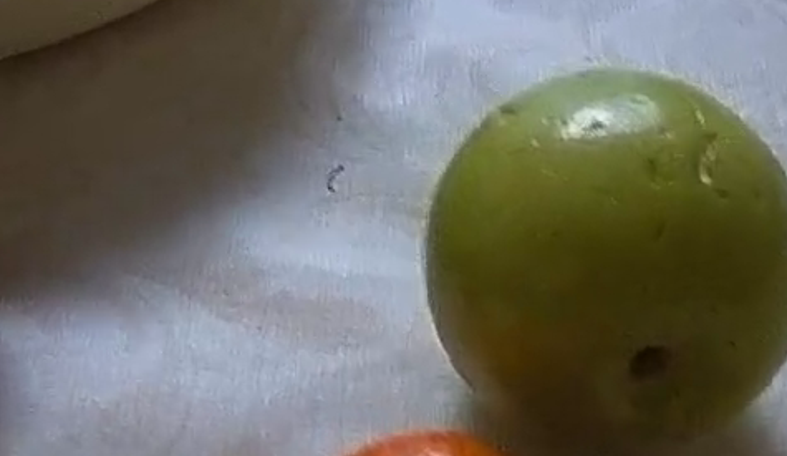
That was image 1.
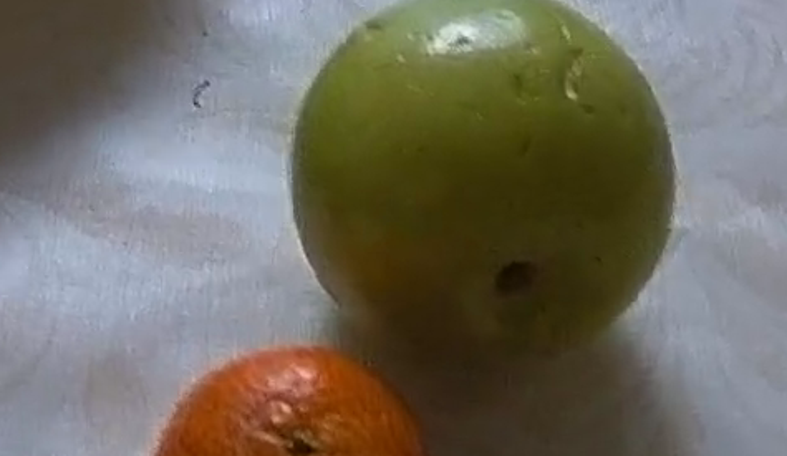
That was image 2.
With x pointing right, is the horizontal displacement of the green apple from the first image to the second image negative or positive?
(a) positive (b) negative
(b)
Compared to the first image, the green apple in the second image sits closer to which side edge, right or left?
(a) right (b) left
(b)
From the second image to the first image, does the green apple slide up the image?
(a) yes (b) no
(b)
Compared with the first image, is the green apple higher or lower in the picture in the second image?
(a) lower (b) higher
(b)
